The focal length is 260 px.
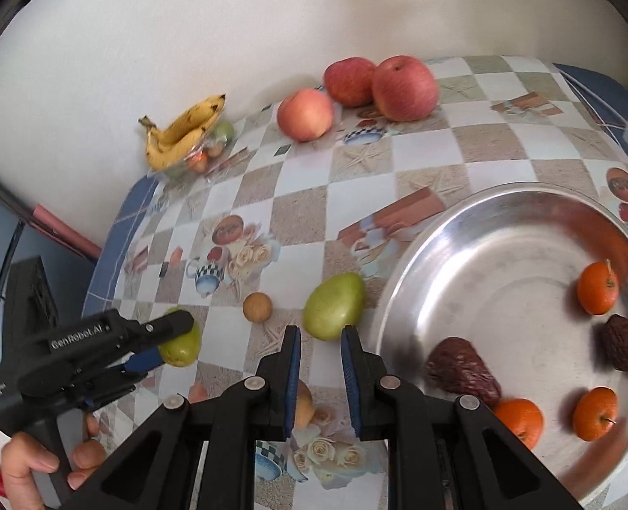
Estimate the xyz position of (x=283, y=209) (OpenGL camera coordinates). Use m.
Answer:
(-0.032, 0.049, -0.275)

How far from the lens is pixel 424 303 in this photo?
0.165 metres

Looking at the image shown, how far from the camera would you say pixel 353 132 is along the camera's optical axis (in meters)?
0.289

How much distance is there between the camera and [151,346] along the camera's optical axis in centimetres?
13.8

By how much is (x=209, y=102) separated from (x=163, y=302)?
31.7cm

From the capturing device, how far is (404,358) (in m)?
0.153

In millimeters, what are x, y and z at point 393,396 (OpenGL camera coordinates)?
(24, -42, -68)

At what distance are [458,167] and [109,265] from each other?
696 millimetres

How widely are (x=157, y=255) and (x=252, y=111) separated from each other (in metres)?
0.318

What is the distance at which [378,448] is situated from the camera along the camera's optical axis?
139 mm

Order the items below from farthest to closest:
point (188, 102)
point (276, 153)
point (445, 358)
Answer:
point (188, 102) → point (276, 153) → point (445, 358)

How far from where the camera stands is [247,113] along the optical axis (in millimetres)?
454

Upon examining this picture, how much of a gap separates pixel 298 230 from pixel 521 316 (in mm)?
206

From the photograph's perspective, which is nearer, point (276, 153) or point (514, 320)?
point (514, 320)

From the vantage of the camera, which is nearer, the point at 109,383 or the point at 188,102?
the point at 109,383

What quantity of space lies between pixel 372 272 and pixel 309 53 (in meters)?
0.371

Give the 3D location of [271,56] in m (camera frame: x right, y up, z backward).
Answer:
(-0.072, 0.335, -0.346)

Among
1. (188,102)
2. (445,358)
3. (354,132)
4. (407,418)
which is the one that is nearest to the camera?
(407,418)

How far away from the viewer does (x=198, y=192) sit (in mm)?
388

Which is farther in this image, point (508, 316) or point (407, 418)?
point (508, 316)

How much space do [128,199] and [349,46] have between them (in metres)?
0.707

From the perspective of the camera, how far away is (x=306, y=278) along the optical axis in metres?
0.228

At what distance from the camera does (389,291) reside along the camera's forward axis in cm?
15.6
